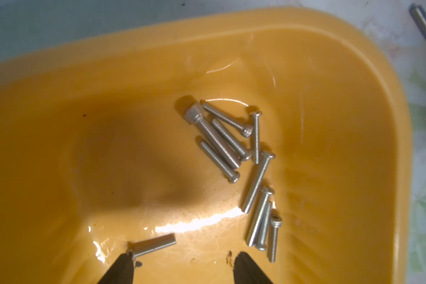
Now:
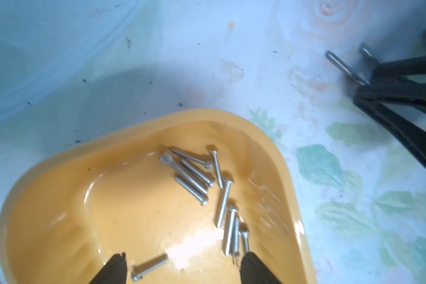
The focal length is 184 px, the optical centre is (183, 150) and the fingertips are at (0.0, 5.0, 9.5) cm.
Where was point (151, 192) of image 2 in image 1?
[166, 158]
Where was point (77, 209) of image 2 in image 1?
[63, 172]
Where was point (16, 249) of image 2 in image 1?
out of view
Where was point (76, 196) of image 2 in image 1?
[63, 153]
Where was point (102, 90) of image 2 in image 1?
out of view
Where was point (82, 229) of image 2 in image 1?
[69, 199]
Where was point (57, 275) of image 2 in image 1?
[29, 254]
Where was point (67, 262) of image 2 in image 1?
[45, 241]
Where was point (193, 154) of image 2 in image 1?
[228, 115]
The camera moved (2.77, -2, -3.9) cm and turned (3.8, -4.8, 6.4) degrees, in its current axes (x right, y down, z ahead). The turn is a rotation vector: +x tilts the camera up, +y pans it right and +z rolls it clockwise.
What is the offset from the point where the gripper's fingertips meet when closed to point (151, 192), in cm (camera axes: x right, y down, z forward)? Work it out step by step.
Same point in image 1: (166, 158)
Lens distortion: small
Corrected for the turn = (166, 158) rotated by (-3.8, 4.8, -6.4) degrees = (183, 171)
Parallax in x = 183 - 151 = 32 px
Pixels from centre = 183 - 183 = 0 px
Depth = (focal length * move right - pixels from centre * move ahead) / parallax = (184 * 2.77 - 0 * (-3.9)) / 32 = (509.68 - 0) / 32 = 509.68 / 32 = 15.9 cm
Right of the camera ~ -2.7 cm
Down from the camera ~ 3.4 cm
Offset = (right, down, depth) - fingertips = (-2.7, 3.4, 15.9) - (0.0, 5.0, 9.5) = (-2.7, -1.6, 6.4) cm
Between the fingers? no
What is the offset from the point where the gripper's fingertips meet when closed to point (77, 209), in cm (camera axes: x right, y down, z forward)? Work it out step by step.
Same point in image 1: (63, 172)
Lens distortion: small, but non-square pixels can throw off triangulation
Depth by eye ~ 15.3 cm
Right of the camera ~ -8.8 cm
Down from the camera ~ 4.5 cm
Offset = (right, down, depth) - fingertips = (-8.8, 4.5, 15.3) - (0.0, 5.0, 9.5) = (-8.8, -0.5, 5.8) cm
Between the fingers? no
